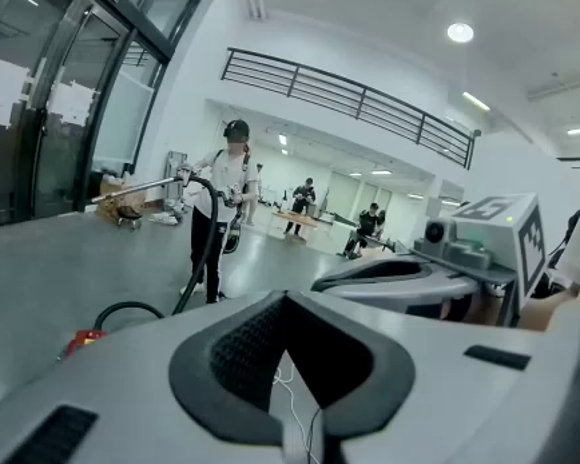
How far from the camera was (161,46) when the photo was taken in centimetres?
192.3

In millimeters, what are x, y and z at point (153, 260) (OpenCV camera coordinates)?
(-1446, 341, 1914)

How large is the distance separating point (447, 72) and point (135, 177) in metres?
6.67

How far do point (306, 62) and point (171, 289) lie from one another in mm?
4682

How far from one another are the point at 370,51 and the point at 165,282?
18.086 ft

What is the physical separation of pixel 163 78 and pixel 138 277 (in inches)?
123.19

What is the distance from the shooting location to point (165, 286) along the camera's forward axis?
1.65m

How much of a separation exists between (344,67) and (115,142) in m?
4.51

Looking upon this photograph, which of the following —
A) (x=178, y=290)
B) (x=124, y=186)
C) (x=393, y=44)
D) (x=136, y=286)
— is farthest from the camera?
(x=393, y=44)

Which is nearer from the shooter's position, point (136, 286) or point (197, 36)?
point (136, 286)

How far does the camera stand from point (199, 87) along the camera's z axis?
122.62 inches

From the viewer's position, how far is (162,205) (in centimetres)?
342.6

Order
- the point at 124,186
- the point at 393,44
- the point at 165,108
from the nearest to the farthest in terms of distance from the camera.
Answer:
the point at 124,186
the point at 165,108
the point at 393,44

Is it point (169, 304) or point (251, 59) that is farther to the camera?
point (251, 59)

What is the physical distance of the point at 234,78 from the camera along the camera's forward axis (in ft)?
11.46

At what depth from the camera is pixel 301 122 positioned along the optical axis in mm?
3679

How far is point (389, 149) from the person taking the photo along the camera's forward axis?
146.91 inches

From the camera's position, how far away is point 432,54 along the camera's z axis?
9.027ft

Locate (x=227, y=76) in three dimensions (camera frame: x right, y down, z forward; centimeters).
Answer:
(-136.7, -335.8, 348.8)

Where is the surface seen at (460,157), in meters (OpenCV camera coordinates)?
(3.981, -1.576, 3.663)

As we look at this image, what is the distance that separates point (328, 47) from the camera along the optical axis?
3231 millimetres

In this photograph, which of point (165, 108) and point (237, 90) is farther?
point (237, 90)

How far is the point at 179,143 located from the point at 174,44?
181.9cm
